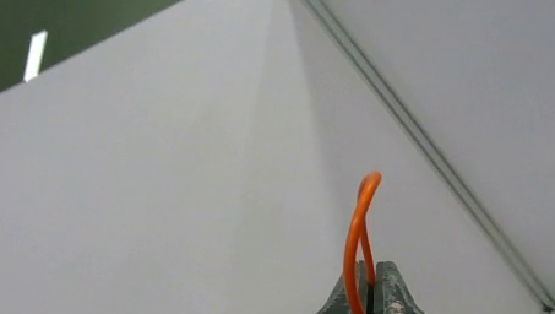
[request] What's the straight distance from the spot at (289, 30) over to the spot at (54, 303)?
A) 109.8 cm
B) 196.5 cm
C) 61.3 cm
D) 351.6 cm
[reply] C
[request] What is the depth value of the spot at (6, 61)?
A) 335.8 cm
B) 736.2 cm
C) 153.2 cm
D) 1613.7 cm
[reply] A
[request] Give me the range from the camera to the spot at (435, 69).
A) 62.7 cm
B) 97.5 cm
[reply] B
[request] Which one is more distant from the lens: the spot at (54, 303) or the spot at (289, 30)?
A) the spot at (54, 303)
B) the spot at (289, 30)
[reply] B
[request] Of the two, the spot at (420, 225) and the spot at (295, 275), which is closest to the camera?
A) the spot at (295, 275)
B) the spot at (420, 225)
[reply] A
